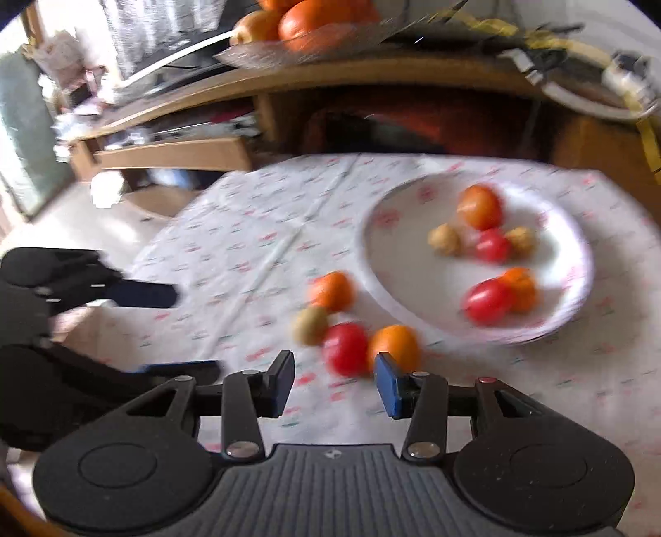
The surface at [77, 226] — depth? I'd say 113.1 cm.
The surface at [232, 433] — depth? I'd say 6.2 cm.
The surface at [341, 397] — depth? I'd say 18.8 cm.
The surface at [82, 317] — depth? I'd say 27.0 cm.
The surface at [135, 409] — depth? I'd say 6.6 cm.
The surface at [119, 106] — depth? I'd say 81.9 cm.
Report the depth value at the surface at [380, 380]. The depth is 11.9 cm.
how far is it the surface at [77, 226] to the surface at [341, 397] I get 163.7 cm.
